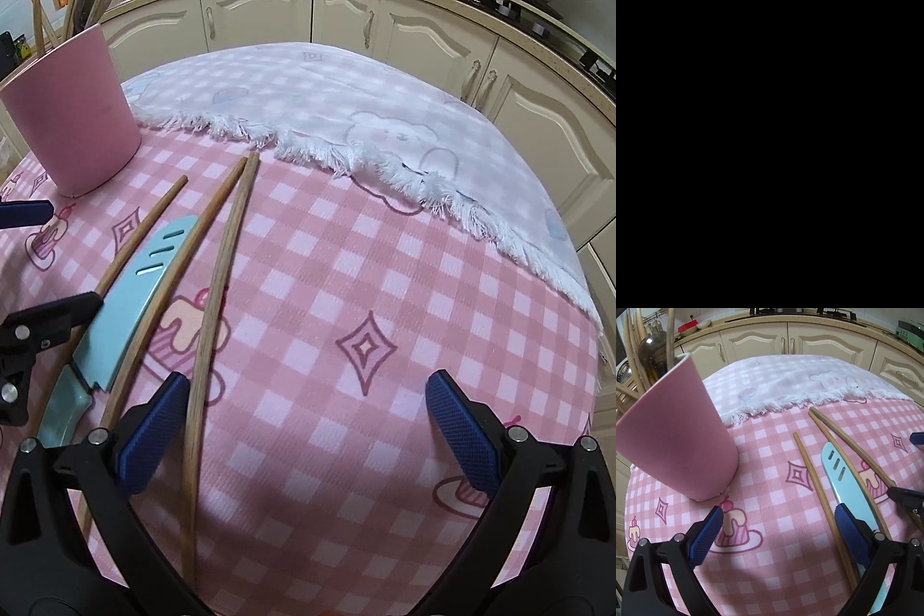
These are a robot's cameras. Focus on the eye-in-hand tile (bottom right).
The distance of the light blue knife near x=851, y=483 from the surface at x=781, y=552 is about 8.5 cm.
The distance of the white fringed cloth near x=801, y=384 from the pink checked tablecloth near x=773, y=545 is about 21.1 cm.
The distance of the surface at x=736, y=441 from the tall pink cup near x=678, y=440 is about 9.0 cm.
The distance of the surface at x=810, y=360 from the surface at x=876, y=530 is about 31.3 cm.
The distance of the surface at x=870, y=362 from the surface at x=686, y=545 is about 79.3 cm.
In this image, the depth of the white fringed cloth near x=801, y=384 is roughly 19.5 cm.
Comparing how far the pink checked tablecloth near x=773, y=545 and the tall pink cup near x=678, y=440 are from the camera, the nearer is the tall pink cup.
